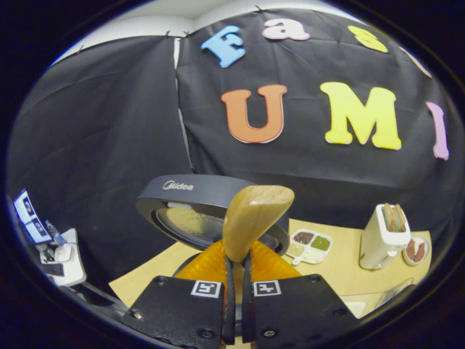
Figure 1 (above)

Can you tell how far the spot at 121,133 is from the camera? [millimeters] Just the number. 704
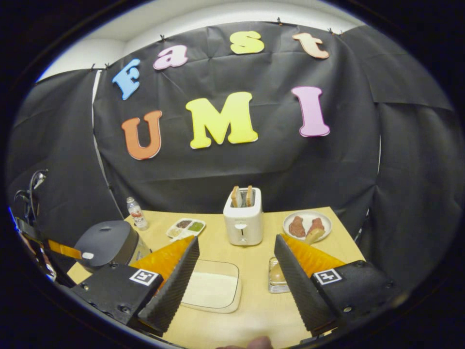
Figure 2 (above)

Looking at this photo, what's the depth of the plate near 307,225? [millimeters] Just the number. 552
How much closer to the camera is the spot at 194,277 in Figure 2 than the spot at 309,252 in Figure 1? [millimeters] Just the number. 59
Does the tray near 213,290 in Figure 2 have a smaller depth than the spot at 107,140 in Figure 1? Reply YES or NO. YES.
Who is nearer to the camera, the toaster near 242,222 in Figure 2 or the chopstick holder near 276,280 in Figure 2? chopstick holder
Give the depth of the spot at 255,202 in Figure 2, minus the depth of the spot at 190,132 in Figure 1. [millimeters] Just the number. -307
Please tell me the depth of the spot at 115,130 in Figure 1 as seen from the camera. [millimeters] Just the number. 697
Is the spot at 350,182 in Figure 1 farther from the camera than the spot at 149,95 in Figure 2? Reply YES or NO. NO.
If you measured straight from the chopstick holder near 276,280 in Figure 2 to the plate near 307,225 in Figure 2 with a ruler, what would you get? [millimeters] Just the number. 335
